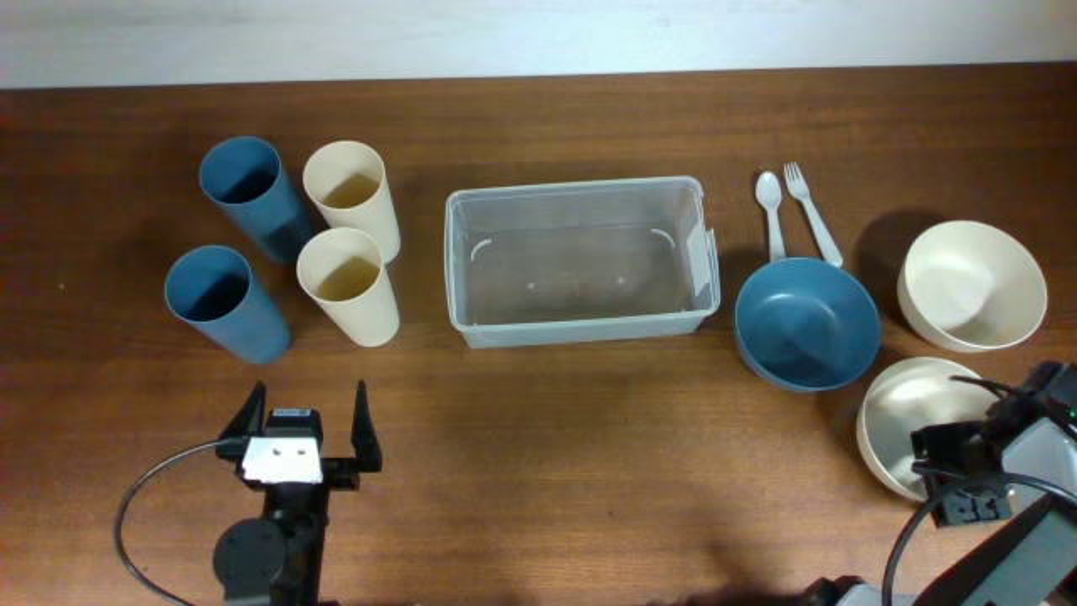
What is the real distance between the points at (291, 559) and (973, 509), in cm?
65.5
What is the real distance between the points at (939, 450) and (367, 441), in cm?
58.1
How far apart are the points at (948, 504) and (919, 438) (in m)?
0.077
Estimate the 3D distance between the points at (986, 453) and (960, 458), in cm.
5.7
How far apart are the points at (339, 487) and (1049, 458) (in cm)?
59.5
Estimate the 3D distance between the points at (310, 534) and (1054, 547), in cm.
55.4
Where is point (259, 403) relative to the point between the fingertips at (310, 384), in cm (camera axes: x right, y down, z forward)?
-4.8, 1.7, -0.7
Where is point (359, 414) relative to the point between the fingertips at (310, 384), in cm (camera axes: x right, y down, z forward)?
5.7, 2.5, -3.7
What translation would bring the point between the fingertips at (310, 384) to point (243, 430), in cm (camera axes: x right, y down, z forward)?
-4.7, 3.7, -5.3
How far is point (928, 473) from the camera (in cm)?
80.0
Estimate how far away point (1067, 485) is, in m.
0.508
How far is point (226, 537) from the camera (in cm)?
59.8
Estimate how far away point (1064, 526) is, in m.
0.439
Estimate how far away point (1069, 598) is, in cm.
46.7
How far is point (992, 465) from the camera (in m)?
0.688
